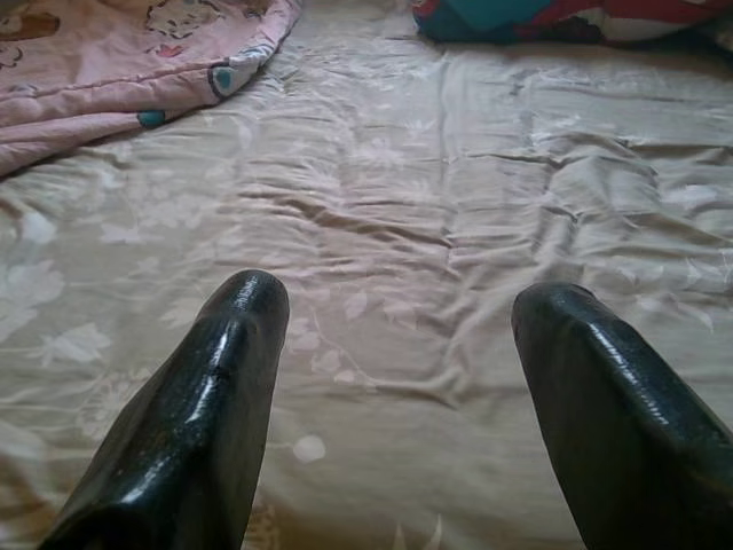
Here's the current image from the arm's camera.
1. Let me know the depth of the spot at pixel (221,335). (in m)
The depth is 0.072 metres.
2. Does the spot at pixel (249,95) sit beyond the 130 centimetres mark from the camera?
no
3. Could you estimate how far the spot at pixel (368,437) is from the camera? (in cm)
The camera is 33.2 centimetres from the spot at pixel (368,437).
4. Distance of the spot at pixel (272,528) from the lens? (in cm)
That's 29.7 centimetres.
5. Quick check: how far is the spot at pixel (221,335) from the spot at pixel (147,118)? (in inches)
It's about 28.2 inches.
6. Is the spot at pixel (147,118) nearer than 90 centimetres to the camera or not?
yes
